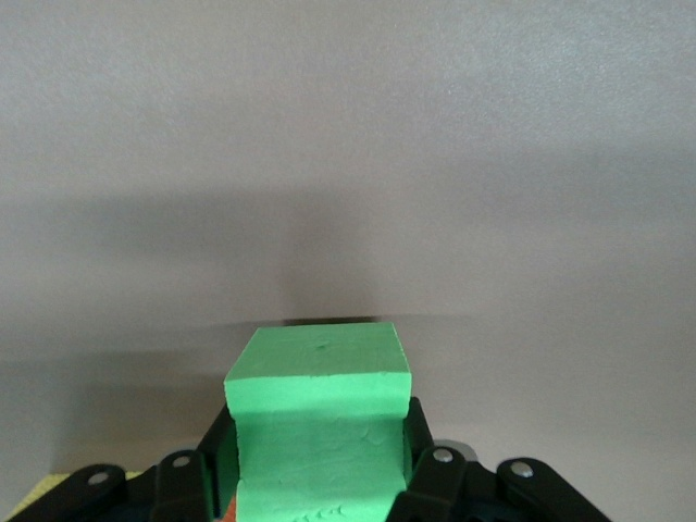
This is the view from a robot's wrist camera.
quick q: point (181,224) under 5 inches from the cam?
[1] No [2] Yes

[1]

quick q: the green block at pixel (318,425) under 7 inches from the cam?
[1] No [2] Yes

[2]

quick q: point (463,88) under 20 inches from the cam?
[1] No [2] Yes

[2]

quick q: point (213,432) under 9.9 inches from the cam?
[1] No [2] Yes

[2]

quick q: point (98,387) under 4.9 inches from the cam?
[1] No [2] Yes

[1]

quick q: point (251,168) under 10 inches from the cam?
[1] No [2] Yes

[2]

